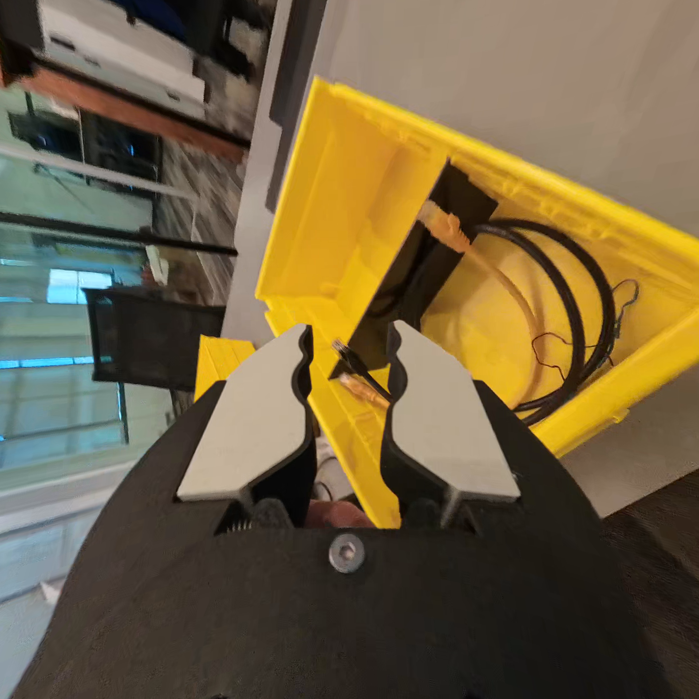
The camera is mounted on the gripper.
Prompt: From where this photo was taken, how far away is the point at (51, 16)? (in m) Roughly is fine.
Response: It's 2.32 m away.

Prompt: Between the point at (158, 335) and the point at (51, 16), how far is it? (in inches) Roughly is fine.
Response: I get 130 in.

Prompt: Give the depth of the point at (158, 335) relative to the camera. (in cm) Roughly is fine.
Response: About 109 cm from the camera.

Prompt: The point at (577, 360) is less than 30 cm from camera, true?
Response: yes

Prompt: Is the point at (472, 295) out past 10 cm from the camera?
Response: yes

